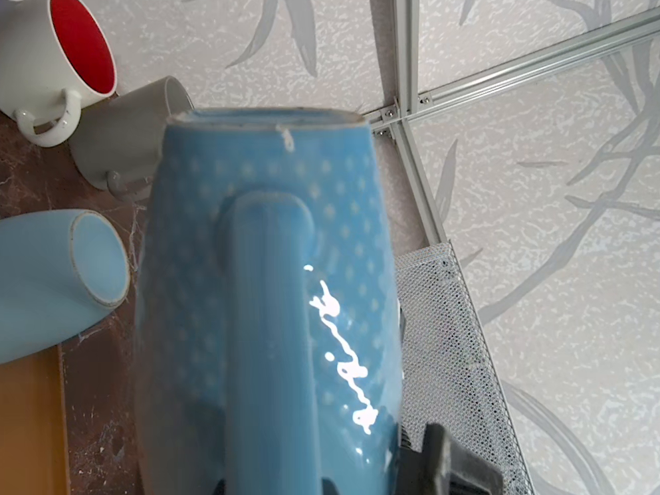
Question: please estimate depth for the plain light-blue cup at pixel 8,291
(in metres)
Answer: 0.225 m

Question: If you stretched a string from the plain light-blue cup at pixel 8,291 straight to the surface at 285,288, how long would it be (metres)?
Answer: 0.223 m

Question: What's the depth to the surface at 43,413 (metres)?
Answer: 0.305 m

